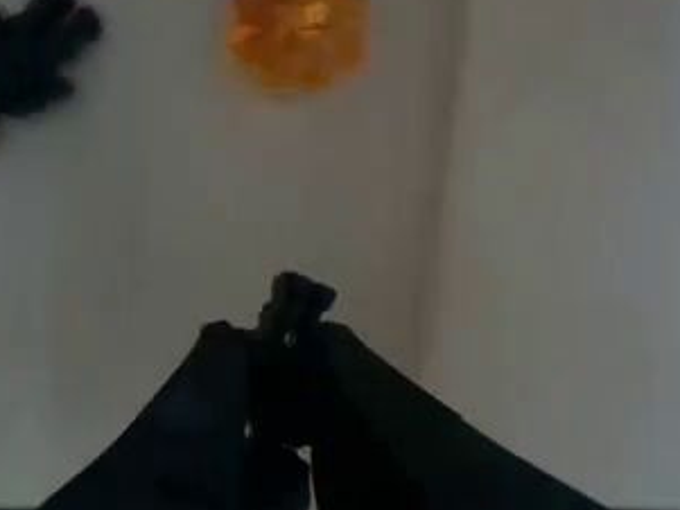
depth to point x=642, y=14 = 14.9 centimetres
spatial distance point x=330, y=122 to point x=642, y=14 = 6.3 centimetres
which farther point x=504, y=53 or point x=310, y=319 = point x=504, y=53
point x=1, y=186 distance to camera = 11.7 centimetres
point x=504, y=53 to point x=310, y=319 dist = 6.8 centimetres
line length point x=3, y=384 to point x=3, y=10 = 6.4 centimetres
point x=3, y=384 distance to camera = 12.0 centimetres
